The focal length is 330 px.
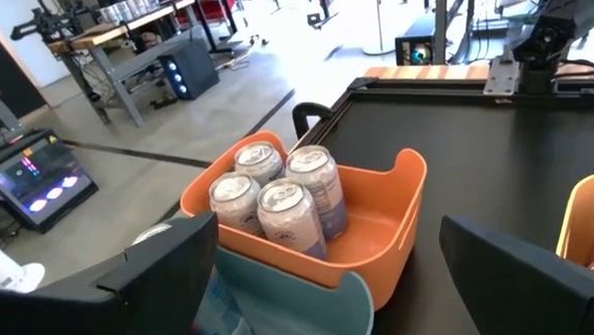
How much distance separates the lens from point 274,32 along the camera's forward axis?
4.795 m

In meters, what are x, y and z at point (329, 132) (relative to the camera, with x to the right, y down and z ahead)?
(0.071, -0.076, 0.720)

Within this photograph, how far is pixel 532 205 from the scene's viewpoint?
0.437 meters

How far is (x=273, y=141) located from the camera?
21.30 inches

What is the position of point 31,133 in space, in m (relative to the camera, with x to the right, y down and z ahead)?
(-1.858, -0.240, 2.327)

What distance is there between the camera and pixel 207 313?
319 millimetres

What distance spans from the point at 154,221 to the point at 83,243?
0.463 m

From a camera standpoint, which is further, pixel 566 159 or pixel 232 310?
pixel 566 159

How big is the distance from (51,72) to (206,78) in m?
2.774

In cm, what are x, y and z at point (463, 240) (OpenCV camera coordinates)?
(4.7, 2.1, 9.3)

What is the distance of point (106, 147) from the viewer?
3120mm

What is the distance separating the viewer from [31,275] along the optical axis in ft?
6.177

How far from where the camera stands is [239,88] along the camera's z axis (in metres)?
3.446

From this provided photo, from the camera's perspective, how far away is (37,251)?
6.874 feet

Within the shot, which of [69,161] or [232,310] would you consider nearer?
[232,310]

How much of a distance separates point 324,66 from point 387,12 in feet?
4.595

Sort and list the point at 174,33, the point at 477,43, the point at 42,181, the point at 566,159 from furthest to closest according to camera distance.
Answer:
1. the point at 174,33
2. the point at 477,43
3. the point at 42,181
4. the point at 566,159

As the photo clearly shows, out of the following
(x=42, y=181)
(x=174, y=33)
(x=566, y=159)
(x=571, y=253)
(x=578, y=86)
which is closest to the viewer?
(x=571, y=253)

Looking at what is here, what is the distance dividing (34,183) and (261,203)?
255.9 centimetres

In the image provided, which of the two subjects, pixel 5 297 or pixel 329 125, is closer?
pixel 5 297

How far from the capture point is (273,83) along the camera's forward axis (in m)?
3.323

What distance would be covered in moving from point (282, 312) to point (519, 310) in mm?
368

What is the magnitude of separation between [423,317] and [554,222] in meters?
0.215
